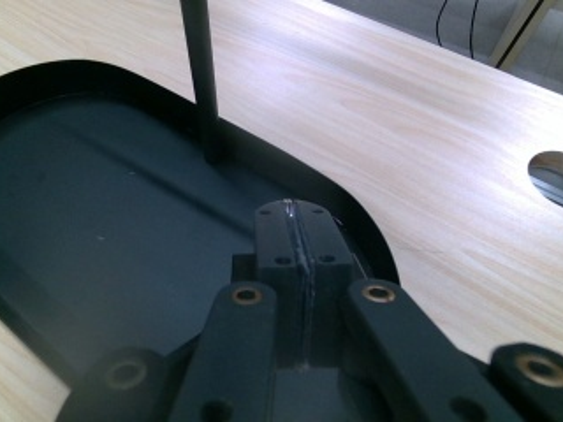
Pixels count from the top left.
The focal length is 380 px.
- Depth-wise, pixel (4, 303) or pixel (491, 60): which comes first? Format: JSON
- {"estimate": "pixel (4, 303)"}
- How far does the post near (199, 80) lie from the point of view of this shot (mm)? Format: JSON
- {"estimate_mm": 196}
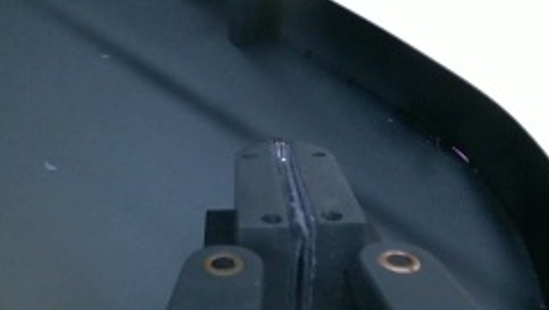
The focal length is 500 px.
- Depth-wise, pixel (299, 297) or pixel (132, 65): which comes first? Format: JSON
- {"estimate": "pixel (299, 297)"}
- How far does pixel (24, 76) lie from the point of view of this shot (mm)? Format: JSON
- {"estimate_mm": 180}
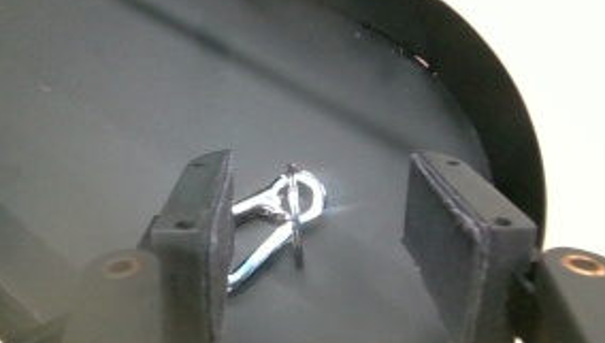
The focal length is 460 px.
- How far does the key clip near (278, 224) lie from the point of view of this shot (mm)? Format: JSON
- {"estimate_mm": 146}
